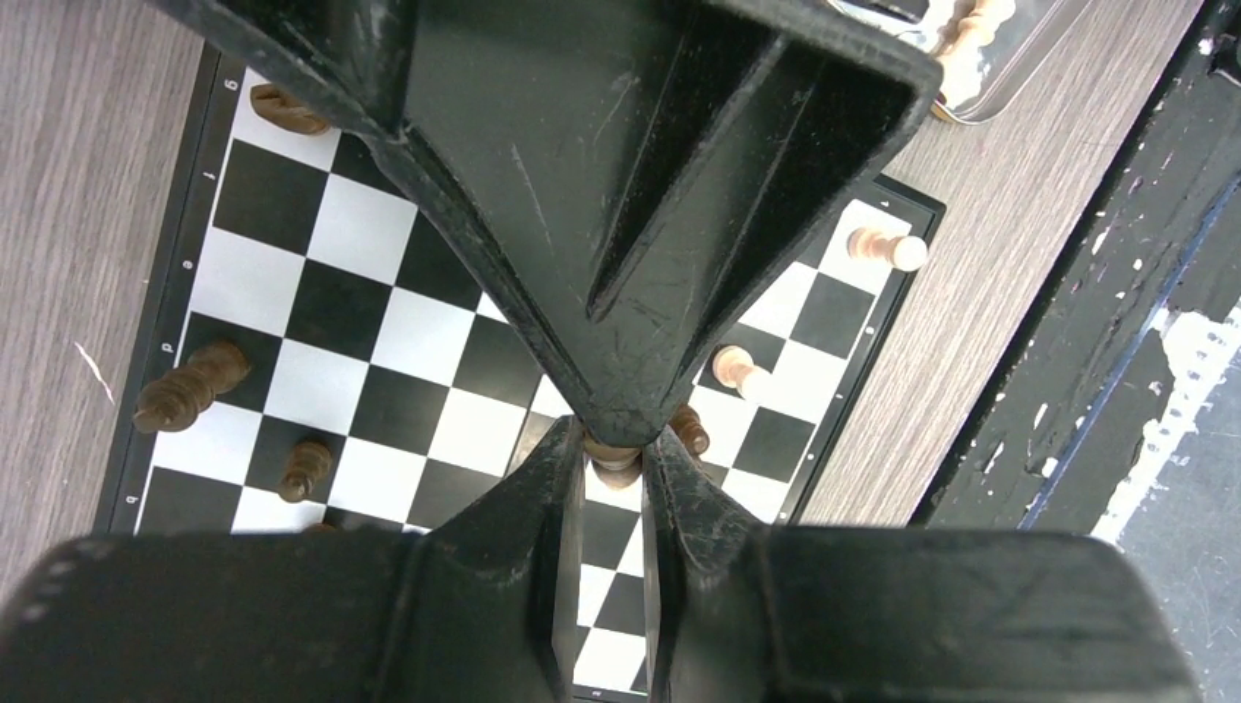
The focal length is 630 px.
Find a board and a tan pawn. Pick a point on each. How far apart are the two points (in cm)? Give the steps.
Board: at (308, 271), depth ≈ 22.9 cm
Tan pawn: at (897, 249), depth ≈ 23.9 cm
Difference in the image plane ≈ 21.9 cm
Depth difference = 23.9 − 22.9 = 1.0 cm
Total distance = √(difference in the image plane² + depth difference²) = √(21.9² + 1.0²) = 21.9 cm
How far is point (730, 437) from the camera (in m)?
0.28
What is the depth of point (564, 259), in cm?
8.5
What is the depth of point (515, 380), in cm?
25.5
